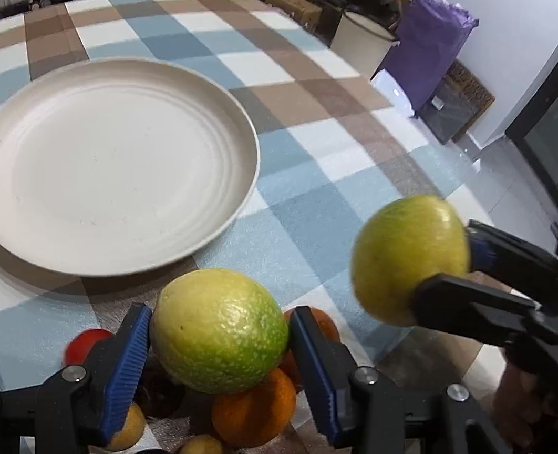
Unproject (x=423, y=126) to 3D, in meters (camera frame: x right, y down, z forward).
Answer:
(0.694, -0.458, 1.359)

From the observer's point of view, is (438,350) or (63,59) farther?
(63,59)

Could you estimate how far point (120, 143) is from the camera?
205 mm

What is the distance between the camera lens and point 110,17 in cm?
31.2

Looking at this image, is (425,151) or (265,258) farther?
(425,151)

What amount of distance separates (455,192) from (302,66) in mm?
233

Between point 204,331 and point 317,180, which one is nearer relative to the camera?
point 204,331

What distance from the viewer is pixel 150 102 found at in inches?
9.20

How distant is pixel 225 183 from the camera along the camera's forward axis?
0.698 ft

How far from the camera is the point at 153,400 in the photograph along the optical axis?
120 mm

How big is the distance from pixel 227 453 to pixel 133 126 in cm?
22.2

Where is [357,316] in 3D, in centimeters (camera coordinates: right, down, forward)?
(5.2, 5.8, 20.2)

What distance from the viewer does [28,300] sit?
0.134m

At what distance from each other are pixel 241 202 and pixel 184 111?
0.364 feet

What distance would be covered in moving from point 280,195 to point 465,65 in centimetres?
150.0

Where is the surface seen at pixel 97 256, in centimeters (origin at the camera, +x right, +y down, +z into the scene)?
(-9.9, 1.7, 15.8)

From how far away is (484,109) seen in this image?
119.0cm

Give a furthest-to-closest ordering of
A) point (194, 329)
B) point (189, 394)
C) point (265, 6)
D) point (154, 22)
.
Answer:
point (265, 6) → point (154, 22) → point (189, 394) → point (194, 329)

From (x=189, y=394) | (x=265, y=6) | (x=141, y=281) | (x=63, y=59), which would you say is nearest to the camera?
(x=189, y=394)

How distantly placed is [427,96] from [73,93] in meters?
1.457

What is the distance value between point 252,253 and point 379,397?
0.451 feet

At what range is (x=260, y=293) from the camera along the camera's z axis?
0.113 m

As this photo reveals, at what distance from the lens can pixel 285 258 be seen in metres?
0.207
